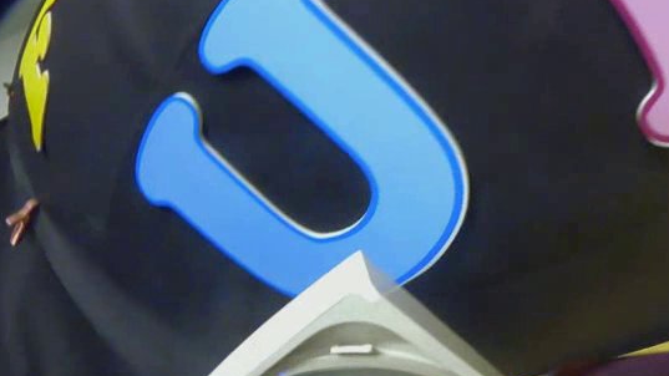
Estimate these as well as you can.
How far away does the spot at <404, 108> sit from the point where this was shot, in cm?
Approx. 26.4 cm
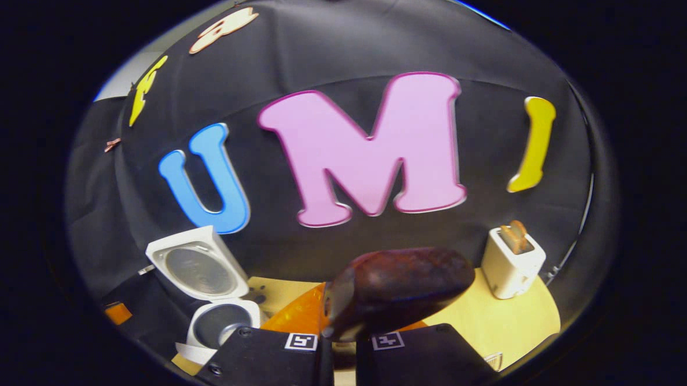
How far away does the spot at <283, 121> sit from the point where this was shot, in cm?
Approx. 29.7 cm
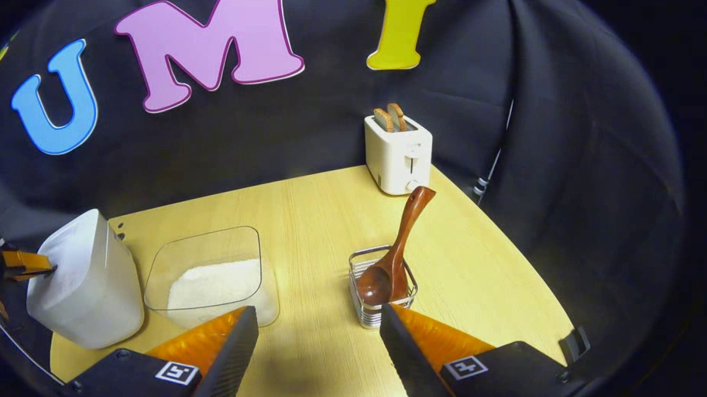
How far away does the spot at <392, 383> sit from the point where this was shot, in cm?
Approx. 24.8 cm
